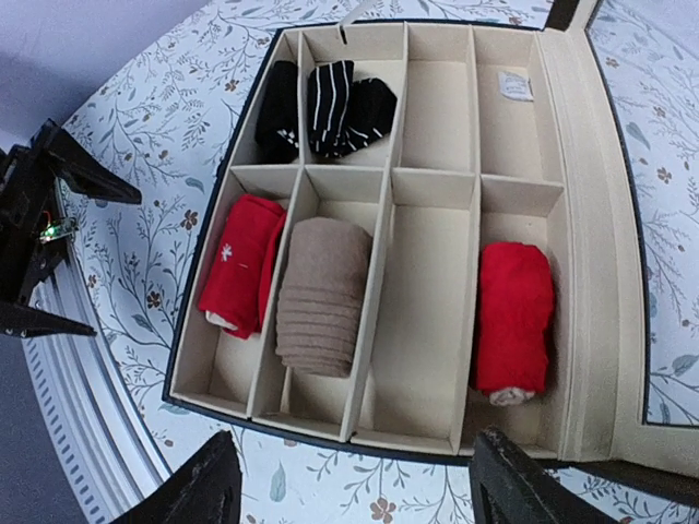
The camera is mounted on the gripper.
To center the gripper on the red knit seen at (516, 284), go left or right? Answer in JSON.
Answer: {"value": "right"}
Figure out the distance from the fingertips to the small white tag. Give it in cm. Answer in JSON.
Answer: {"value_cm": 32.0}
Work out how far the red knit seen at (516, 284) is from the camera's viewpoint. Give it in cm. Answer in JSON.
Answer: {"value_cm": 18.7}
